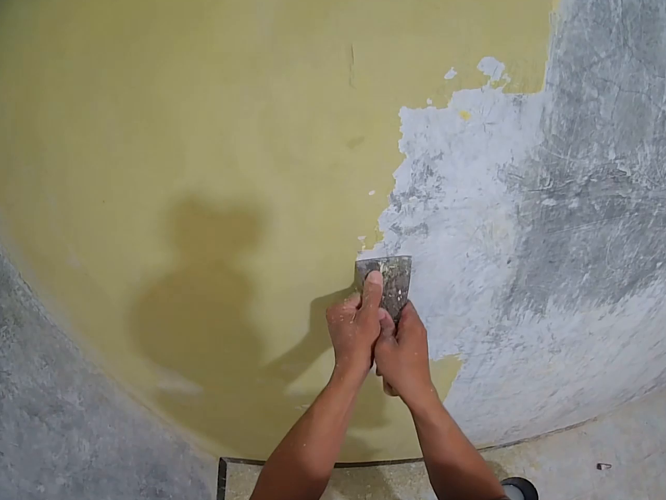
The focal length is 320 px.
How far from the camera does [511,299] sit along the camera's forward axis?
45.1 cm

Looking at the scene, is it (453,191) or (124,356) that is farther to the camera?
(124,356)

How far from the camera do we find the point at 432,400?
0.33 m

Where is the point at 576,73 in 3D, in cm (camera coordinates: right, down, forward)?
(24.3, -19.0, 22.0)

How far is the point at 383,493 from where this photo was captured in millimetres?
1116

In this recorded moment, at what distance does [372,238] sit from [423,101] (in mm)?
173

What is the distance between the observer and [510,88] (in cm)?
24.7

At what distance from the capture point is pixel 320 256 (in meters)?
0.41

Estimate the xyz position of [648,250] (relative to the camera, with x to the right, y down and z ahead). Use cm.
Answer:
(56.0, -1.0, 36.1)

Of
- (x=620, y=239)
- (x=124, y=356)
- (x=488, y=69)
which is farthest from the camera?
(x=124, y=356)

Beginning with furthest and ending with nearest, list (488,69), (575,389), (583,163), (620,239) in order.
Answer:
1. (575,389)
2. (620,239)
3. (583,163)
4. (488,69)

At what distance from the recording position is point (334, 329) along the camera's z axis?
385 millimetres

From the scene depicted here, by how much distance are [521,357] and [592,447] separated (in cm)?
127.2

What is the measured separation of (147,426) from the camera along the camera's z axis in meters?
0.80

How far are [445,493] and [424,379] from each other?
0.19 meters

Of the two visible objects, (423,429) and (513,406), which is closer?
(423,429)

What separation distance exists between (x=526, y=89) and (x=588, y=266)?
12.93 inches

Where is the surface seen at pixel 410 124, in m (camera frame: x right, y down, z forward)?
(0.073, -0.123, 0.289)

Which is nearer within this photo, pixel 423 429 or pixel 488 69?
pixel 488 69

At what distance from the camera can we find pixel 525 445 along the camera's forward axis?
1.13m

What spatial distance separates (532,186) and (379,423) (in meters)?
1.01

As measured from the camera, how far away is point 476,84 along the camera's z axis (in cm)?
25.1

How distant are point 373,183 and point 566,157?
233mm
